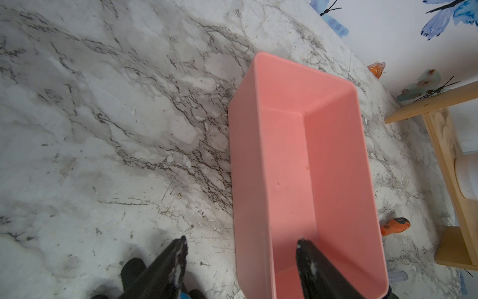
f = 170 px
Operator: The salmon-pink storage box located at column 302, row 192 right of the gripper? Reply YES or NO.
Robot: YES
Operator: Determine the axial distance between the fingertips and the salmon-pink storage box. In inches, please.
Robot: about 5.5in
